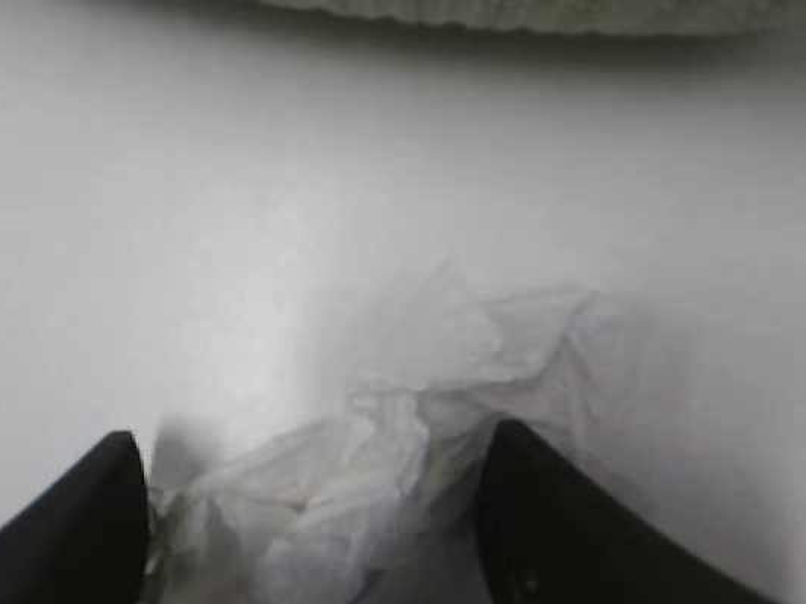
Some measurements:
> What's the sideways correction so the jaws line up with the wad at (352,486)?
Right 0.2 inches
> Need the vertical delta between the gripper's pointing axis and the wad at (352,486) in gripper coordinates.
Up 0.2 inches
